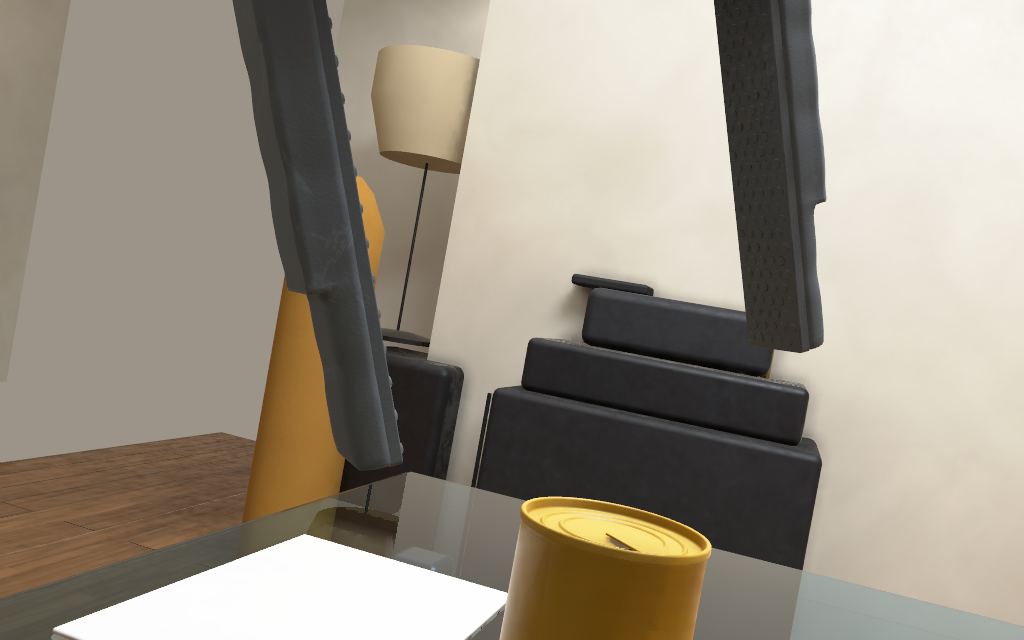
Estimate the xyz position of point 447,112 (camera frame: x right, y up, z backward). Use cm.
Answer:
(-20.1, 64.5, -263.5)

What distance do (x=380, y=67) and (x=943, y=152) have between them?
166.3 centimetres

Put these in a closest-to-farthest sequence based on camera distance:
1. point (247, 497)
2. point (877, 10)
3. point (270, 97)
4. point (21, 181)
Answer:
point (270, 97) < point (877, 10) < point (247, 497) < point (21, 181)

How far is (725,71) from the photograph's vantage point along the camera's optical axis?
265mm

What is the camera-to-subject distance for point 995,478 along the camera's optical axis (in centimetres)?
212.4

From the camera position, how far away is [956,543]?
214.5 cm

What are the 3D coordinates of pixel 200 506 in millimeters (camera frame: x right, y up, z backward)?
(-1149, -688, -3126)

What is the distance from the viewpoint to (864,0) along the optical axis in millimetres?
2263

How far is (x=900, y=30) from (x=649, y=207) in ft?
2.599

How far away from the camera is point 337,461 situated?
2.434 metres

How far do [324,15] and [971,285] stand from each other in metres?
2.311

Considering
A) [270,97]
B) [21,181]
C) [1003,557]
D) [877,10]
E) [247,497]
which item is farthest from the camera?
[21,181]

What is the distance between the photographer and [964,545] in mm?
2140

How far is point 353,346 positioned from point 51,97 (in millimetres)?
5411

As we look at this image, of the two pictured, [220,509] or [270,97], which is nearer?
[270,97]

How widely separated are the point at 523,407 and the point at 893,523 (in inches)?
39.72

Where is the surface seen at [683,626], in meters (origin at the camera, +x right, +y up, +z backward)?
(0.056, -0.100, -0.278)

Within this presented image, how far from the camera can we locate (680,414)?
205.4 cm

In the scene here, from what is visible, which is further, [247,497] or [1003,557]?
[247,497]

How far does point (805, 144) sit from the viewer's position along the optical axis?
0.830 ft

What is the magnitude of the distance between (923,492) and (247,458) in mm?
2954

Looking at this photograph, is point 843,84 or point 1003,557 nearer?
point 1003,557

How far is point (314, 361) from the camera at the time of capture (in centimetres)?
235.2
